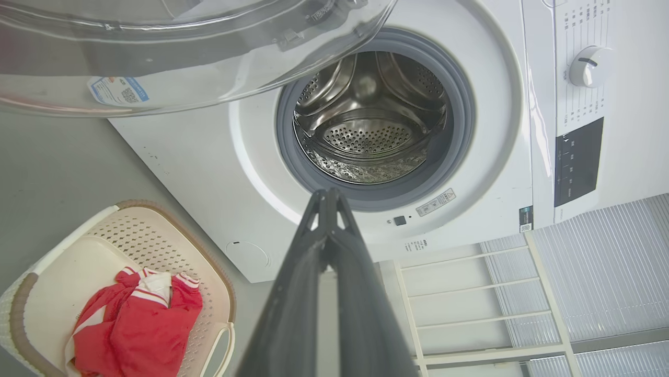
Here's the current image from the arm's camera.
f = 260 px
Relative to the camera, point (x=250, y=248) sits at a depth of 639 millimeters.
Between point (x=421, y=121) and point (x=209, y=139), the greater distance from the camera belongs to point (x=421, y=121).
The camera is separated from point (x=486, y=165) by 462 millimeters.
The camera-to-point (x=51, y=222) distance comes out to 381 millimeters.
